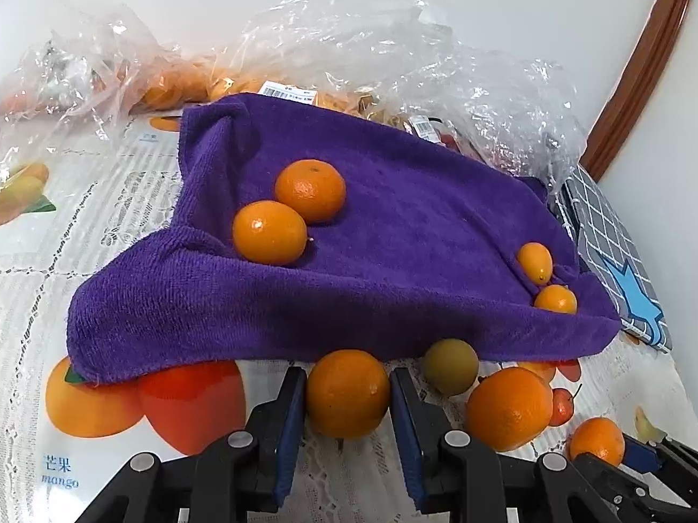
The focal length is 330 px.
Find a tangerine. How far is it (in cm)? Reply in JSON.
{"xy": [270, 234], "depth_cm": 14.6}
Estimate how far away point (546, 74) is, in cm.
25.1
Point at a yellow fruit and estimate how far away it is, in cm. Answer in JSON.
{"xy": [449, 364], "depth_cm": 14.1}
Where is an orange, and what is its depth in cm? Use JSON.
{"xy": [508, 410], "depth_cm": 12.0}
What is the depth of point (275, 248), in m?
0.15
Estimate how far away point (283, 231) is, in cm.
14.9
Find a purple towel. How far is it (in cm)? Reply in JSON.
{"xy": [413, 266], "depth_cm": 20.2}
